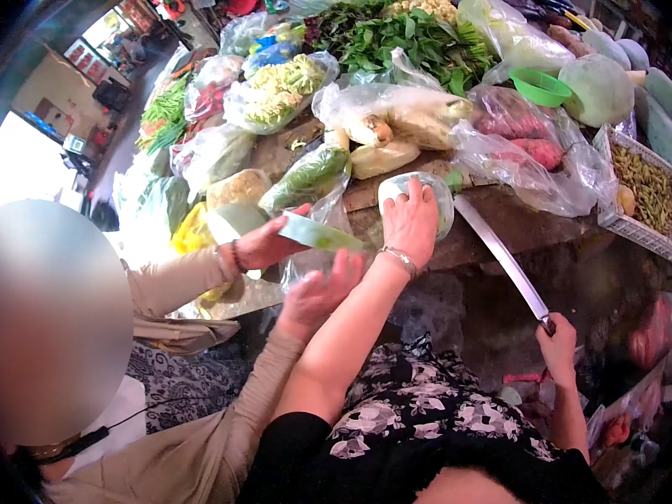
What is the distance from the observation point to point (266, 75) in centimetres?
71.7

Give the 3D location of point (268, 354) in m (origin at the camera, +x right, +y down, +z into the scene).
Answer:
(-0.107, 0.161, 0.377)

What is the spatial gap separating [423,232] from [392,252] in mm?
50

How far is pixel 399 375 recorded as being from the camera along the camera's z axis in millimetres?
399

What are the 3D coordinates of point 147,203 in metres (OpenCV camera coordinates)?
(-0.653, -0.168, 0.708)

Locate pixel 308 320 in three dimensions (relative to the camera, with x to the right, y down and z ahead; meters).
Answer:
(-0.041, 0.103, 0.379)

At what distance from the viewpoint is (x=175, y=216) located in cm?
72.9

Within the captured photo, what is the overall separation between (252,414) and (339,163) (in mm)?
488

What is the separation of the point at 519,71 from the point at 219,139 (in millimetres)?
894

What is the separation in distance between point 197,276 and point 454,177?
1.814 ft

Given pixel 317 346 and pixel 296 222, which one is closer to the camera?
pixel 317 346

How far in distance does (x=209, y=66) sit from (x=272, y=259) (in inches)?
45.08

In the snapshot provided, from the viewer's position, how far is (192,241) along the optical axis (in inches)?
26.62

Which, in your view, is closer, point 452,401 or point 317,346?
point 452,401

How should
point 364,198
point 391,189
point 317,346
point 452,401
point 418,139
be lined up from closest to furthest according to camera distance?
1. point 452,401
2. point 317,346
3. point 391,189
4. point 418,139
5. point 364,198

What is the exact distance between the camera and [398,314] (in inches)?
45.79

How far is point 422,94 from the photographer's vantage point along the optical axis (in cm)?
45.3

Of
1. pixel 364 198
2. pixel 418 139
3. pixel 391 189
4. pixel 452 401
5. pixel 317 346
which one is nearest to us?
pixel 452 401

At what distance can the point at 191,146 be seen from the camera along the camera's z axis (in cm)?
65.9

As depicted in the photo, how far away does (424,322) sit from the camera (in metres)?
1.095

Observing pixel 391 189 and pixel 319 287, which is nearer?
pixel 319 287

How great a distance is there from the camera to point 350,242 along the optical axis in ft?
1.217

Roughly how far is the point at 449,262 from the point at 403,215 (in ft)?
0.723
